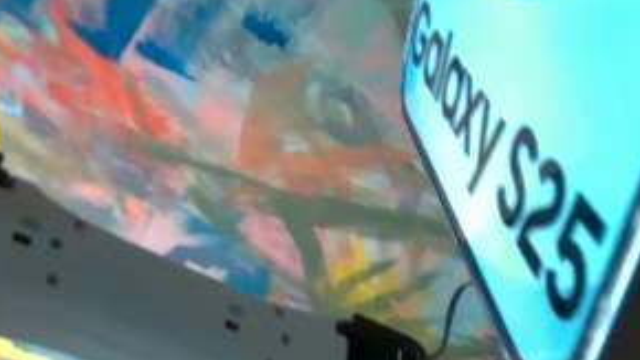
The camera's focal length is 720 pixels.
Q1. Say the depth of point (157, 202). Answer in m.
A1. 1.234

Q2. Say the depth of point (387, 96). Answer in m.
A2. 0.988

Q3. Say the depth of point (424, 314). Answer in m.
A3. 1.379

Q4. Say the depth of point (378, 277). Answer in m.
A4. 1.310

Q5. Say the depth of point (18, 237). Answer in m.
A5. 0.336

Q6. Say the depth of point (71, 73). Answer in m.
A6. 1.055

